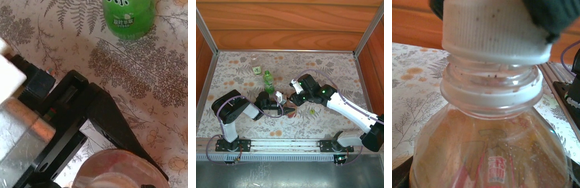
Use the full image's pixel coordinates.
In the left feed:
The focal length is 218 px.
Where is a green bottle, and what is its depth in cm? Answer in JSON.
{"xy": [128, 13], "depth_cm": 24.7}
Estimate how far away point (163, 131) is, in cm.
27.3
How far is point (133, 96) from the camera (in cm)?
28.9
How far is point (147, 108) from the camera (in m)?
0.282
